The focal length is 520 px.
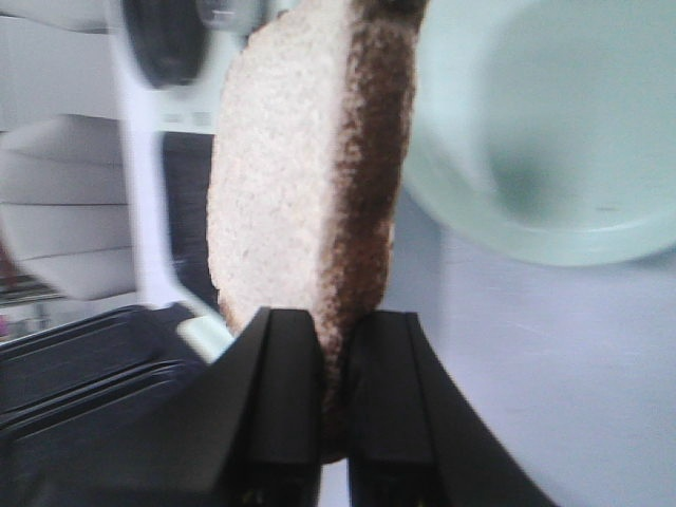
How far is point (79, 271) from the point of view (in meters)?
1.401

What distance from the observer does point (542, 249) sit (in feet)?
0.663

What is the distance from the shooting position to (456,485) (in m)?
0.068

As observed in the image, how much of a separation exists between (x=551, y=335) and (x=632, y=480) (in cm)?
6.1

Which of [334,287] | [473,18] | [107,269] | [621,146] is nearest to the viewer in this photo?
[334,287]

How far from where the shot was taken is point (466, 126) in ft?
0.798

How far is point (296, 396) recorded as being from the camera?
8.6 cm

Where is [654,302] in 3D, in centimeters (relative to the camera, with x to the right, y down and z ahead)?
(11.4, 2.6, 18.8)

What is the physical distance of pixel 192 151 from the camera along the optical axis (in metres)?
0.387

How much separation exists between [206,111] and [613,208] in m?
0.264

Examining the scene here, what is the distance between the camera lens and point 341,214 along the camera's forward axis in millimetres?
100

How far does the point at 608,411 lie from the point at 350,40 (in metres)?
0.187

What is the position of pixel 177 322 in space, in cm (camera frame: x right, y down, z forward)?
(-13.1, 7.5, 42.2)

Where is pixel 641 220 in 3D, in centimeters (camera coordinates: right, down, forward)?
(10.5, -0.3, 18.1)

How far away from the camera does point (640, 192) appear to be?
18.4cm

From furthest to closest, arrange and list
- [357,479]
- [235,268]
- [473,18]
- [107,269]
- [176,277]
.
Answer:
[107,269], [176,277], [473,18], [235,268], [357,479]

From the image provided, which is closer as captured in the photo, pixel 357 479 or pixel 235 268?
pixel 357 479

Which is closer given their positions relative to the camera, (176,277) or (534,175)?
(534,175)

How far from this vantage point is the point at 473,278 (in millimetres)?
257

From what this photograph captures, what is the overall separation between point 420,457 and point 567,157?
0.165 m

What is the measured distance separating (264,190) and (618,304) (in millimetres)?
145

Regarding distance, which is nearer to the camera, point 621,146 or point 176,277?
point 621,146

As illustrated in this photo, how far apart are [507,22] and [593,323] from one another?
0.129m
